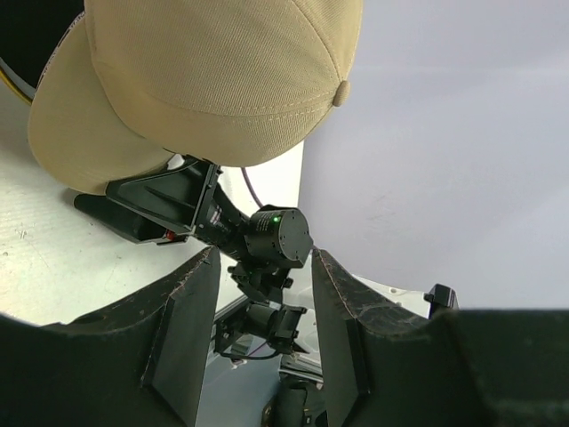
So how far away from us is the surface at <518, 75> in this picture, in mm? 705 millimetres
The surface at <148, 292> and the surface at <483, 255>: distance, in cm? 85.1 centimetres
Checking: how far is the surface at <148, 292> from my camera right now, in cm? 9.5 centimetres
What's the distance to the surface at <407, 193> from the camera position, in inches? 32.6 inches
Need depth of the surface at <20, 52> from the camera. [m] 0.262 metres
